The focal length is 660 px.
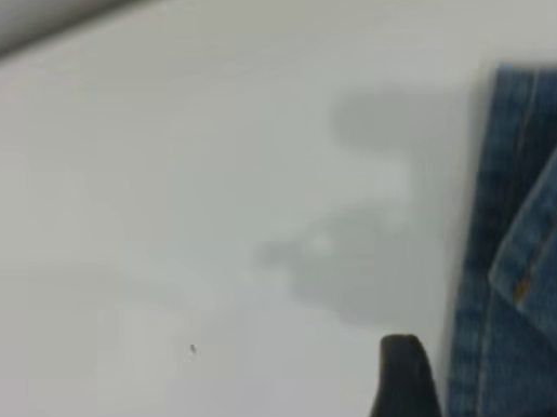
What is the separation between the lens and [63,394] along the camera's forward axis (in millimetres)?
322

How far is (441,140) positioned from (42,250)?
0.195 metres

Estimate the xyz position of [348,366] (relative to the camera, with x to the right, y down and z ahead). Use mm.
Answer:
(32, 72, 297)

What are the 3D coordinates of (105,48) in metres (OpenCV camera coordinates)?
(-0.082, -0.076, 0.325)

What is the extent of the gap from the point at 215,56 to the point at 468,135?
12.2 centimetres

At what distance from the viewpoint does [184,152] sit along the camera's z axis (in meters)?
0.315

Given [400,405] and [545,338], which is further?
[545,338]

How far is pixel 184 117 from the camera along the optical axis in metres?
0.316

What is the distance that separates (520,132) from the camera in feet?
0.943

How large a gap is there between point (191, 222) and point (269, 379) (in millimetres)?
82

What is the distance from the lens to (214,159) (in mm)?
312

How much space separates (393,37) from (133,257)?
157 mm

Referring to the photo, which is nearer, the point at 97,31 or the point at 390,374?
the point at 390,374

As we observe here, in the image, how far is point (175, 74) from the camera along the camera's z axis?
318 mm

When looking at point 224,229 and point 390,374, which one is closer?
point 390,374

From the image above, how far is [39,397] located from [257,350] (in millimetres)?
109

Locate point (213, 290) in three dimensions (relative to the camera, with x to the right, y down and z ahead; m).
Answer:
(-0.030, 0.038, 0.310)

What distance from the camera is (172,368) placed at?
31.2cm

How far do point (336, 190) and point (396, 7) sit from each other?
0.086m

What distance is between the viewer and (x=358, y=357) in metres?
0.297

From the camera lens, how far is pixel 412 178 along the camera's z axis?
295 mm
